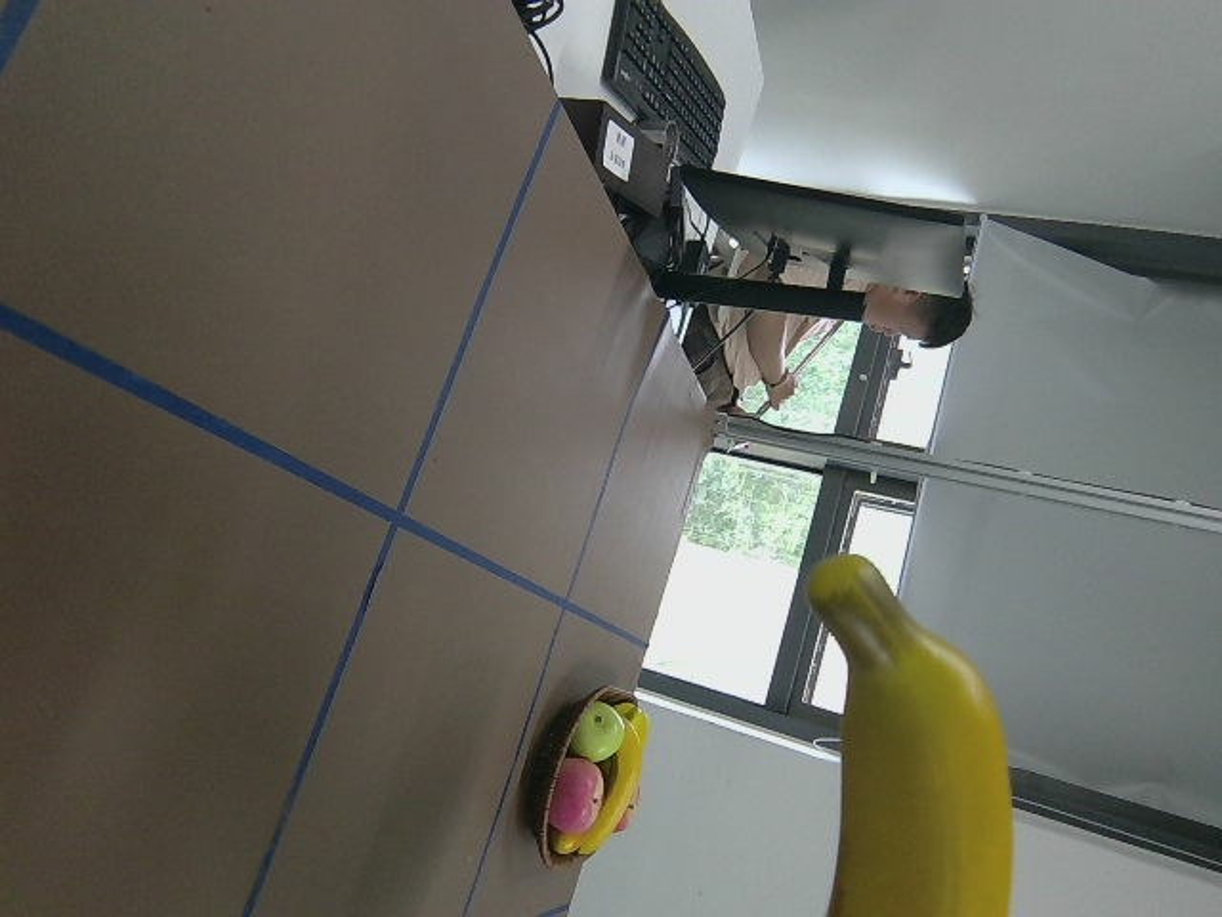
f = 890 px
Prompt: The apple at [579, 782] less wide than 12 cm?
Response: yes

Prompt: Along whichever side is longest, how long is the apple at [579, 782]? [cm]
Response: 8.2

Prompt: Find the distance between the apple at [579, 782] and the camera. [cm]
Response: 105.9

